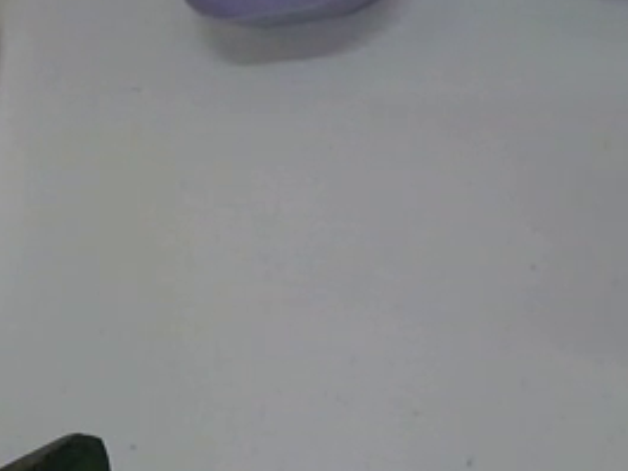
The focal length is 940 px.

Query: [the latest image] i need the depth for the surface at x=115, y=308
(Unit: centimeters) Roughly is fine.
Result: Approximately 54 cm
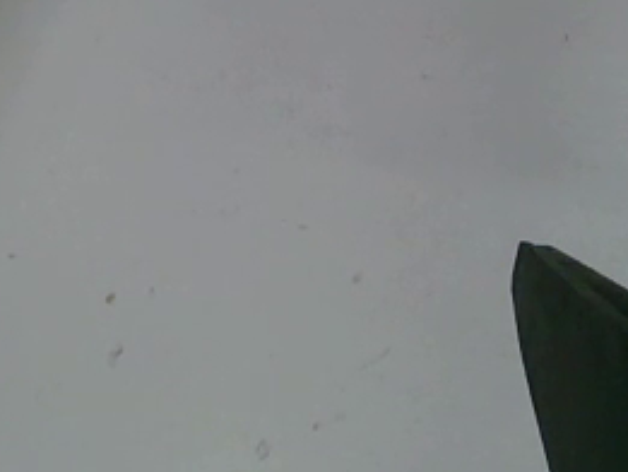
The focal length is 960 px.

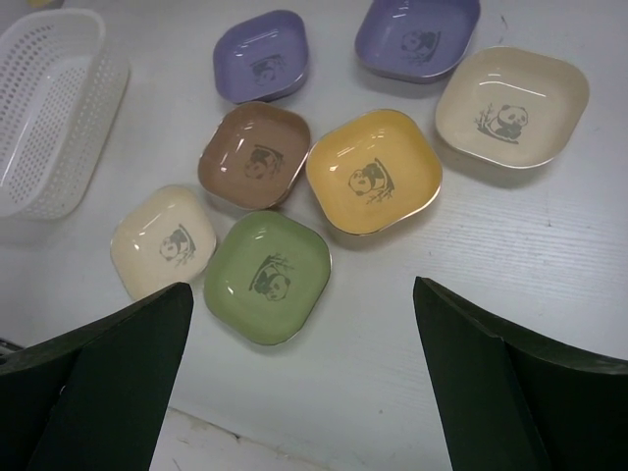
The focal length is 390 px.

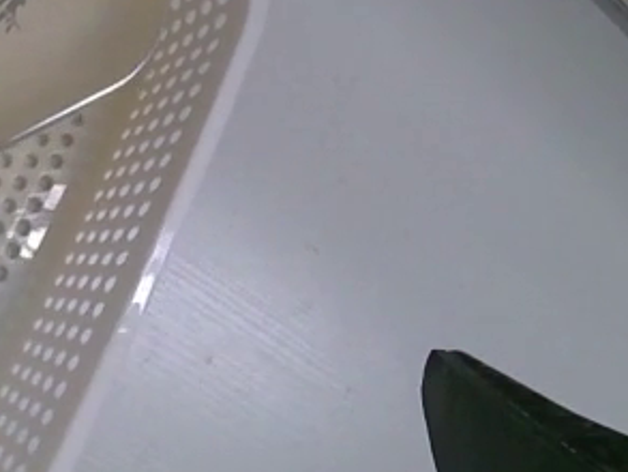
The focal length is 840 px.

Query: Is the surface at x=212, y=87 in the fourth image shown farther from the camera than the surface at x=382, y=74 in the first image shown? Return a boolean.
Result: False
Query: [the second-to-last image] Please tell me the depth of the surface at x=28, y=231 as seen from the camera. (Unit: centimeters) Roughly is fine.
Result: Approximately 62 cm
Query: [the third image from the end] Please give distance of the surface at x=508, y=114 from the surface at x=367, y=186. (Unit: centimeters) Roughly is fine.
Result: Approximately 7 cm
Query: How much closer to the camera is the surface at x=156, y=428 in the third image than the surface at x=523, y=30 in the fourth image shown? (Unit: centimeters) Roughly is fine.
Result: 46 cm
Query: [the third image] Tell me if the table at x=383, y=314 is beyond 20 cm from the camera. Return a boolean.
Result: True
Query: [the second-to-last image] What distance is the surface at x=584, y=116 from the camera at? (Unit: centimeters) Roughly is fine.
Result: Approximately 43 cm
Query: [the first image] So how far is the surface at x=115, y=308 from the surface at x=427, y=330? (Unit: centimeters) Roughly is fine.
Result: Approximately 20 cm
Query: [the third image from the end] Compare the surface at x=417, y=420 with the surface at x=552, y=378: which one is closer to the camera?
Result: The surface at x=552, y=378
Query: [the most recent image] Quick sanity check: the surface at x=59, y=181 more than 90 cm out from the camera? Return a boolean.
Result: False
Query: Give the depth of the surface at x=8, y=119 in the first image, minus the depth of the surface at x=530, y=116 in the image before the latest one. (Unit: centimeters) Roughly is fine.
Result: 20 cm
